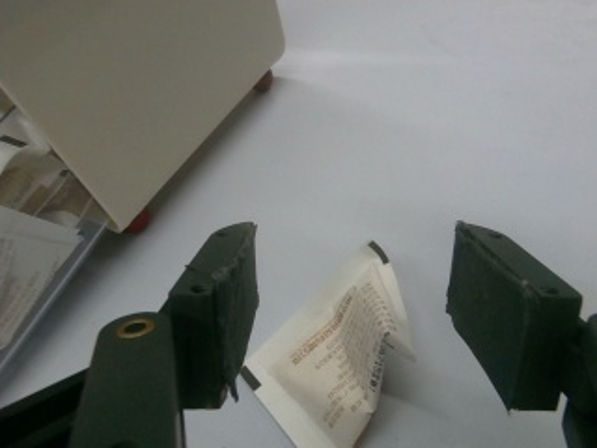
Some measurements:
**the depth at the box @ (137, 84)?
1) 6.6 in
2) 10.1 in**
1

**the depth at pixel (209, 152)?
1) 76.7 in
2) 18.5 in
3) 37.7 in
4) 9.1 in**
4

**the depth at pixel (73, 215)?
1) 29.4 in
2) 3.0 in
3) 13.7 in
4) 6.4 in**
4

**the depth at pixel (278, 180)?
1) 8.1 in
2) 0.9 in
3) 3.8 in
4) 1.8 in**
1

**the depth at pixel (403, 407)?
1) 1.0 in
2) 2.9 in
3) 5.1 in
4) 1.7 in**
3

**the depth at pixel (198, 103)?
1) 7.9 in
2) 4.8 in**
1

